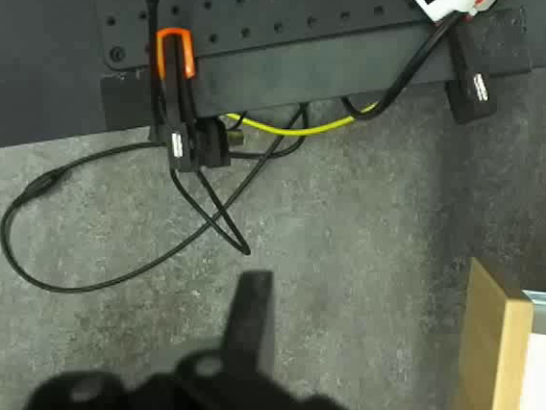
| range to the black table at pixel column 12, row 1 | 23.2 inches |
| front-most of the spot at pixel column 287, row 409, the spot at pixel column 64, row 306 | the spot at pixel column 287, row 409 |
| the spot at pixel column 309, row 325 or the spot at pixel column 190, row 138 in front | the spot at pixel column 190, row 138 |
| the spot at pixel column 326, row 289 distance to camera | 51.8 inches |
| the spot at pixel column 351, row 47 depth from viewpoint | 21.4 inches |
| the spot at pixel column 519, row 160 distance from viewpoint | 48.4 inches |
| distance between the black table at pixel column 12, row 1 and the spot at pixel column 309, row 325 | 34.8 inches |
